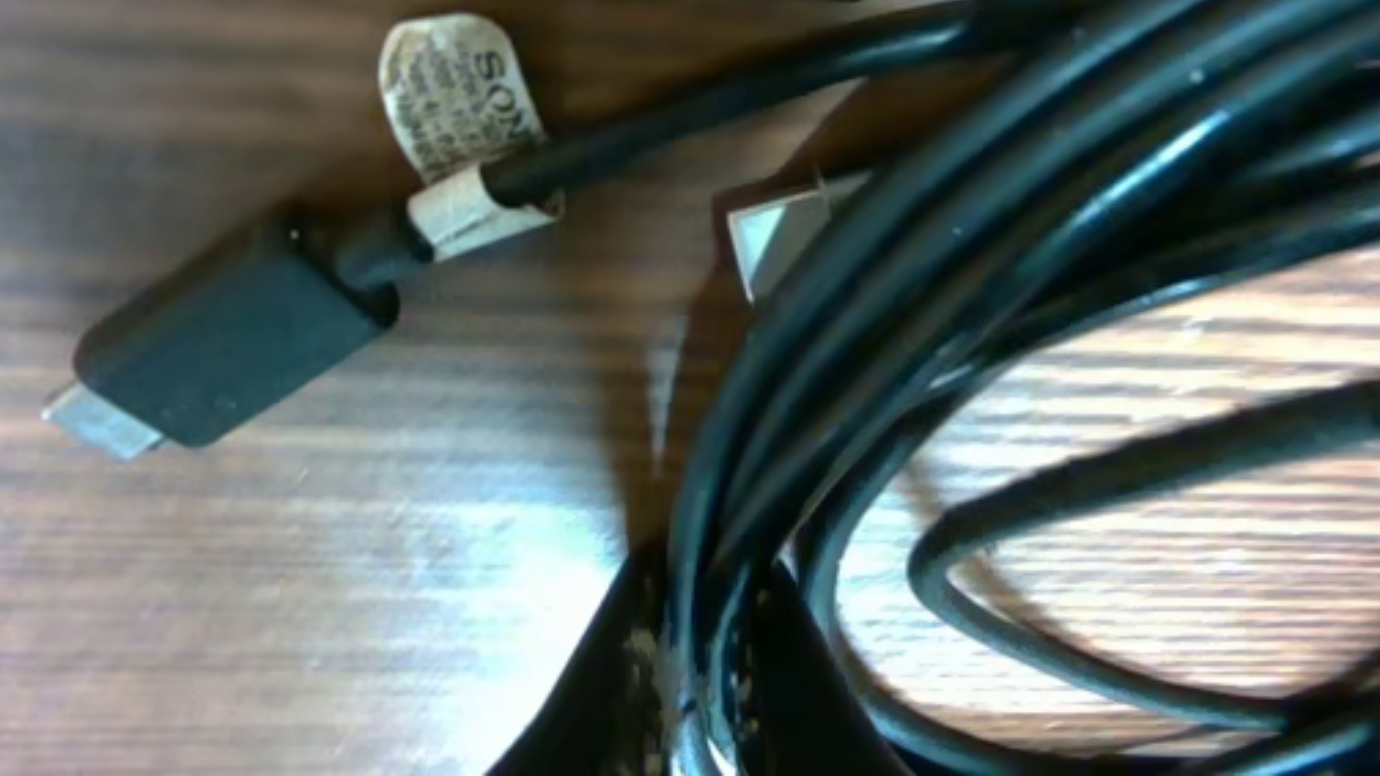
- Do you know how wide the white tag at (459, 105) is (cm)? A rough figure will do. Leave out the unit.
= 1
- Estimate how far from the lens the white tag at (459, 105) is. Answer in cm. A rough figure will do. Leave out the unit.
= 6
